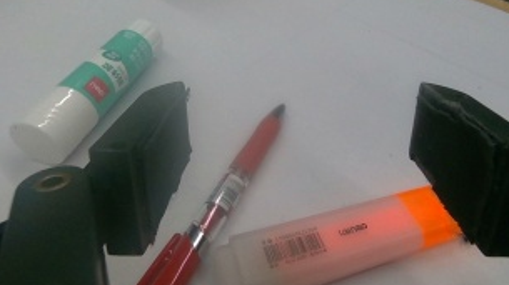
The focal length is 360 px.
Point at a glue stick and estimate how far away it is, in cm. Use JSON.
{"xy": [64, 117], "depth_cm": 15.6}
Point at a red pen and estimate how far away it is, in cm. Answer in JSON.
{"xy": [164, 279], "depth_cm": 12.8}
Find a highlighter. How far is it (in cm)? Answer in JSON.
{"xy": [286, 259], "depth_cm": 13.1}
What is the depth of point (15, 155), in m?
0.163
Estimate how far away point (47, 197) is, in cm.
6.0
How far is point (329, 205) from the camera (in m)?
0.168
